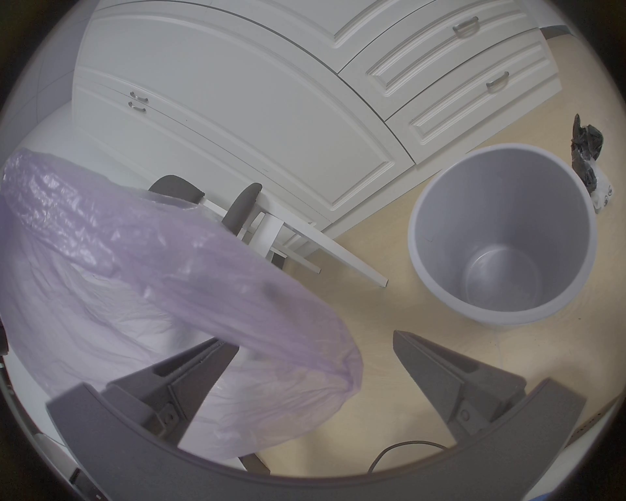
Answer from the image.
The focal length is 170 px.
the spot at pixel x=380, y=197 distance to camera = 23.9 in
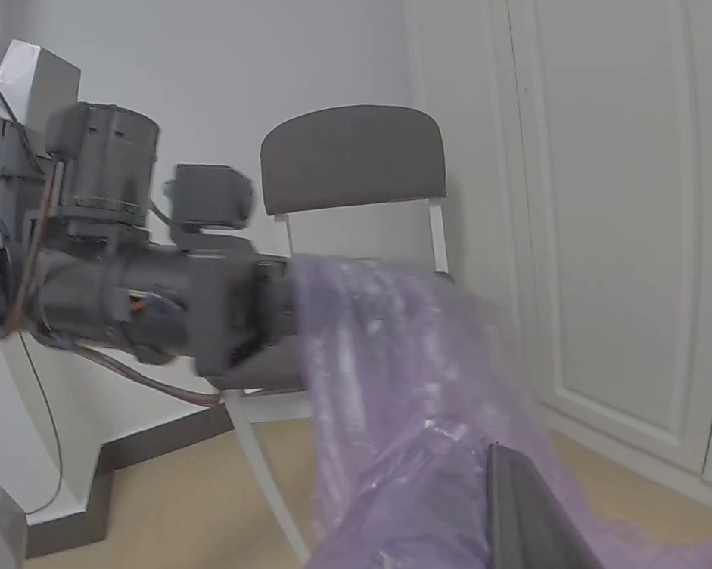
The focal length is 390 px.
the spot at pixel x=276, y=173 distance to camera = 32.1 in
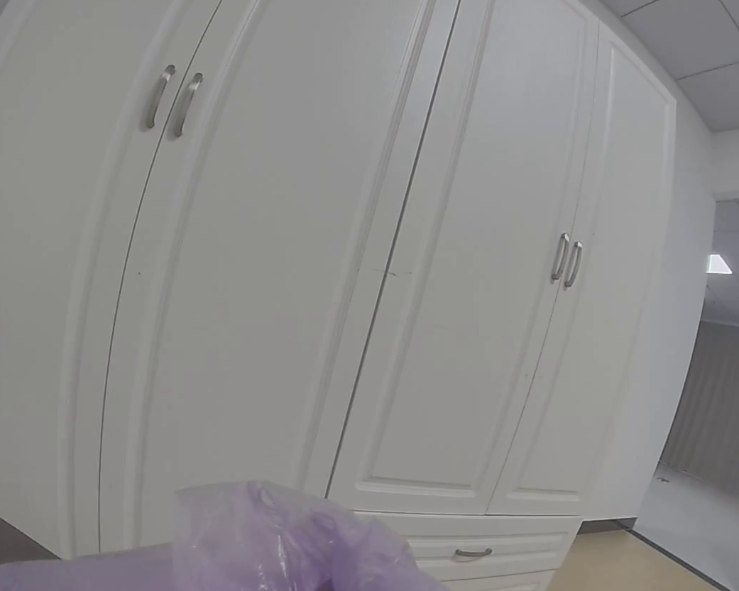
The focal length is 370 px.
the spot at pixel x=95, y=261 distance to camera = 18.7 in
